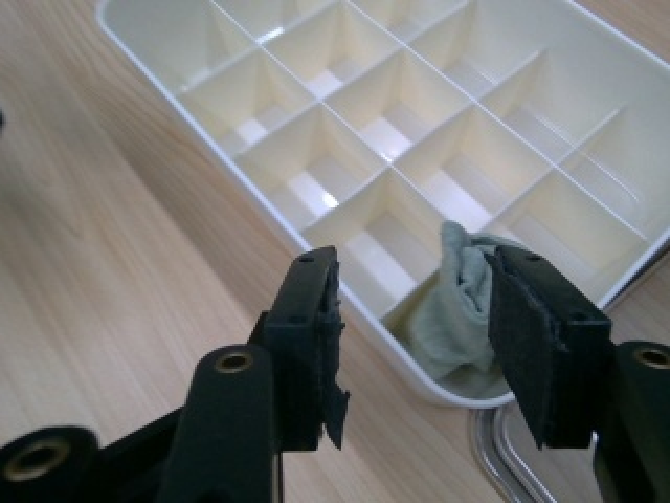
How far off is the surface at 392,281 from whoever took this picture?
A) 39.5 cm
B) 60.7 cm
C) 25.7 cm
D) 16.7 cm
C

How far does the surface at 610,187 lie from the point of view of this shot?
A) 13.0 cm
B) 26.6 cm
B

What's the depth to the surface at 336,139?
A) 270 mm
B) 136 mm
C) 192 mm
A

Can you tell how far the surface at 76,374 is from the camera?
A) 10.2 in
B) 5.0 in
A

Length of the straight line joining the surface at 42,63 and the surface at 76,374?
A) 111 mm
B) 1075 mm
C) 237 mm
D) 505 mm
C

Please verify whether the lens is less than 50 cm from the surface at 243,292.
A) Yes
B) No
A

